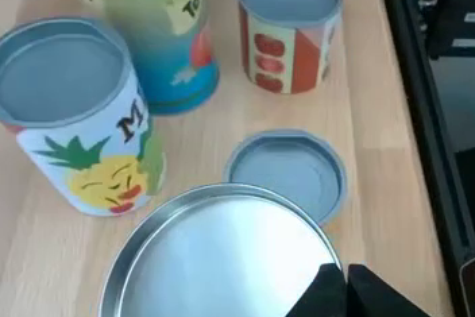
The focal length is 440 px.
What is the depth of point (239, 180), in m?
0.232
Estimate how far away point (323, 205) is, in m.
0.232
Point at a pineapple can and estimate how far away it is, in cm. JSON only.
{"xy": [81, 113], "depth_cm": 17.8}
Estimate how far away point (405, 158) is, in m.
0.342
